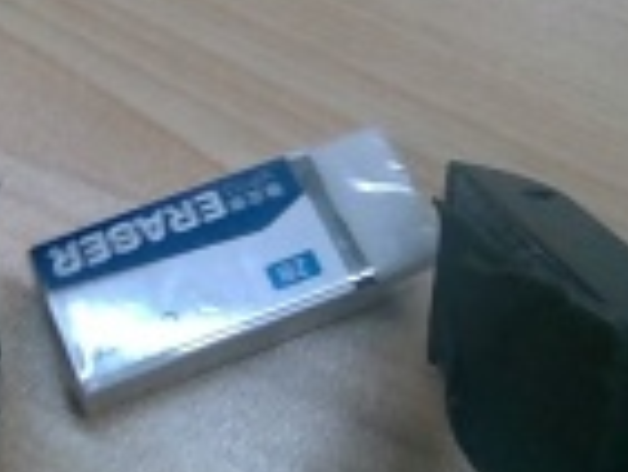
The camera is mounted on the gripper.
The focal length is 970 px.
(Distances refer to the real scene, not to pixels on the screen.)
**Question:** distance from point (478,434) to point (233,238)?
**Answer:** Approximately 0.032 m

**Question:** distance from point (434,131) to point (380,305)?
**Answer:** Approximately 0.025 m

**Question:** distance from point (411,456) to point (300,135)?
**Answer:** Approximately 0.041 m

